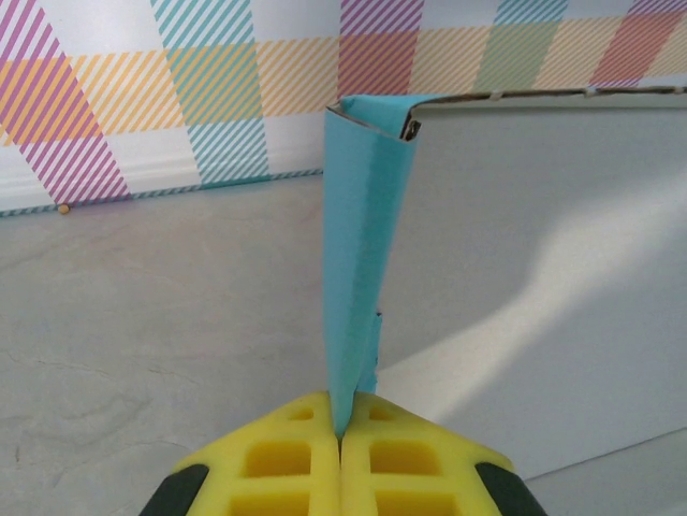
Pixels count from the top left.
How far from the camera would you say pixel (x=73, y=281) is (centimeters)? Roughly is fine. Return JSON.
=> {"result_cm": 44}
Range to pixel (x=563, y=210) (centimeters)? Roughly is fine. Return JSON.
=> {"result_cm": 11}
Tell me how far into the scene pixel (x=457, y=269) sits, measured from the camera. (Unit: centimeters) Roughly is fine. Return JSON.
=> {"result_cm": 11}
